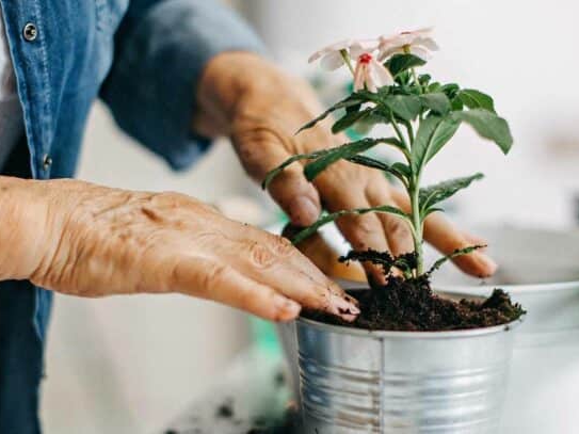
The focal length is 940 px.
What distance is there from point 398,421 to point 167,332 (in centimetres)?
206

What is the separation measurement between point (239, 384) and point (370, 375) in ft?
2.16

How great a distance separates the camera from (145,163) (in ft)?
8.48

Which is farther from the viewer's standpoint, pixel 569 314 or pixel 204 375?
pixel 204 375

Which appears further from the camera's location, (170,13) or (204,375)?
(204,375)

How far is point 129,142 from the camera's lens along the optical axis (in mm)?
2491

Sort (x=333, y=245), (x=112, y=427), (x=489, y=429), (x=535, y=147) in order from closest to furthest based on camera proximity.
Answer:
(x=489, y=429) → (x=333, y=245) → (x=535, y=147) → (x=112, y=427)

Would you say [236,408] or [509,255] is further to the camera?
[236,408]

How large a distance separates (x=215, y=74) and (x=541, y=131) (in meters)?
0.98

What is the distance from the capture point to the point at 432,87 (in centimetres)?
69

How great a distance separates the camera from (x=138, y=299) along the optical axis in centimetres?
256

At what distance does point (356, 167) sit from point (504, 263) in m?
0.18

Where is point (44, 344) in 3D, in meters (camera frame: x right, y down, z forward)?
(-0.29, 0.15, 1.13)

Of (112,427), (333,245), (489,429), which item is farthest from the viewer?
(112,427)

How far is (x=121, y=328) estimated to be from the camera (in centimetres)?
254

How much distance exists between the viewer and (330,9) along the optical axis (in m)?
2.33

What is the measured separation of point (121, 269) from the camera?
73 centimetres

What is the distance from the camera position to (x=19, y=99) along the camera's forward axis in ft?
3.07

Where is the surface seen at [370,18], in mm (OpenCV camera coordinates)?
(193, -471, 2218)

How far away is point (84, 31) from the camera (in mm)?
985

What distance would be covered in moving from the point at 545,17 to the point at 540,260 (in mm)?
1141

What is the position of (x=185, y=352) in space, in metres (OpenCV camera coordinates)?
(-0.30, 0.39, 2.75)

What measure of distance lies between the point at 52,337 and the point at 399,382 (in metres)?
1.90
